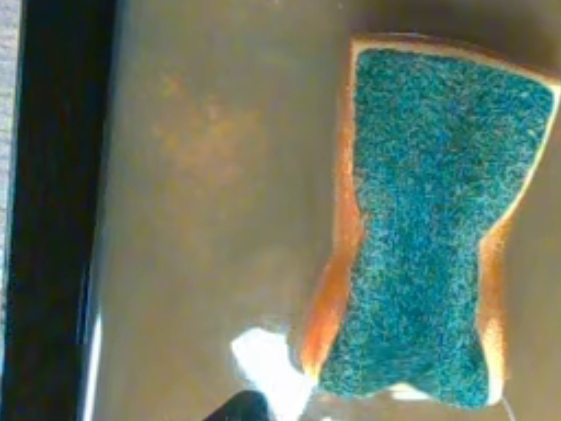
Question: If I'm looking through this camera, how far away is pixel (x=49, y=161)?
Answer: about 18.2 cm

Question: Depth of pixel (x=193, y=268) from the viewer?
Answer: about 21.3 cm

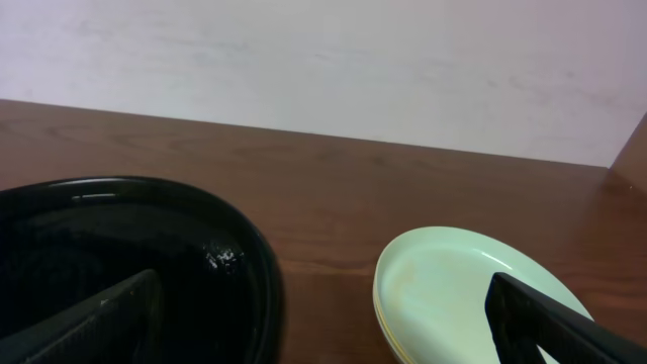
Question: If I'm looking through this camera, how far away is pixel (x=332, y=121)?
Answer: about 60.5 cm

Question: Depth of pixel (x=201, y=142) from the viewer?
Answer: about 53.8 cm

